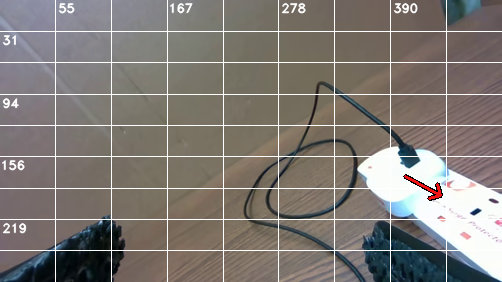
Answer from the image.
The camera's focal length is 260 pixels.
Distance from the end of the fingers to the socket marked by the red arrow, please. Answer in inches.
Looks like 9.0 inches.
